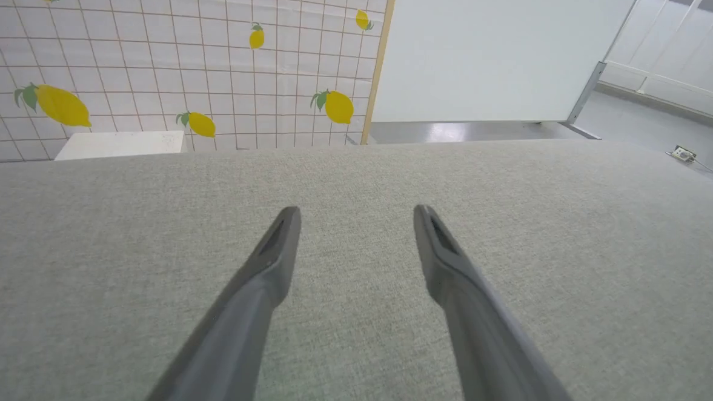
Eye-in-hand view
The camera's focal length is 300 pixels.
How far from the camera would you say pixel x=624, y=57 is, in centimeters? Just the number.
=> 266.1
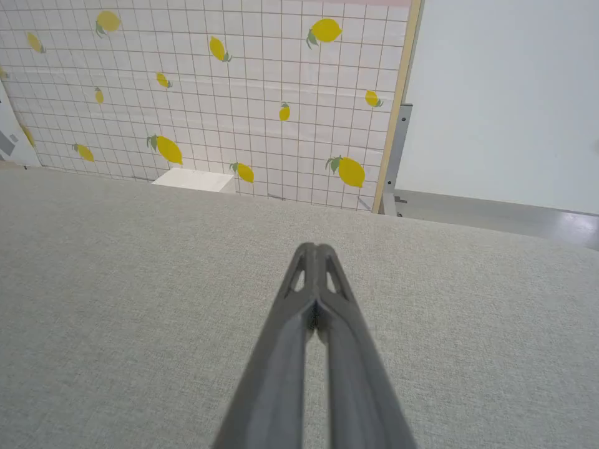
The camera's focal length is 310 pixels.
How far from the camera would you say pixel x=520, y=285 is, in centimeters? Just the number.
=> 31.1
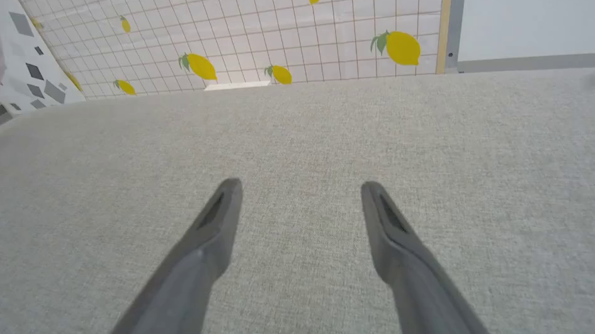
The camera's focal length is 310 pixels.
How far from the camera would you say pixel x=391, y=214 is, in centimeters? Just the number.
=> 9.2
